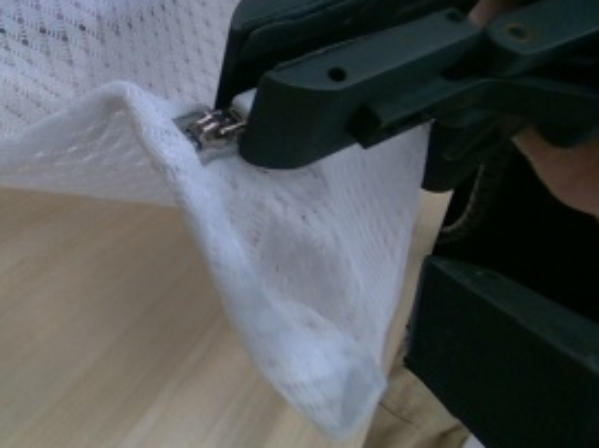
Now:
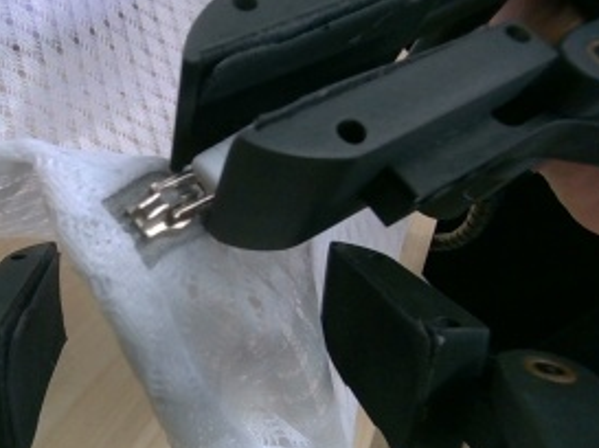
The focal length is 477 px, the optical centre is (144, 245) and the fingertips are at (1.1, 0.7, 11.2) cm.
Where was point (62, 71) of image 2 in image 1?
[118, 51]
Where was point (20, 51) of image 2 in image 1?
[86, 31]
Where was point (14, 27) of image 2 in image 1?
[81, 10]
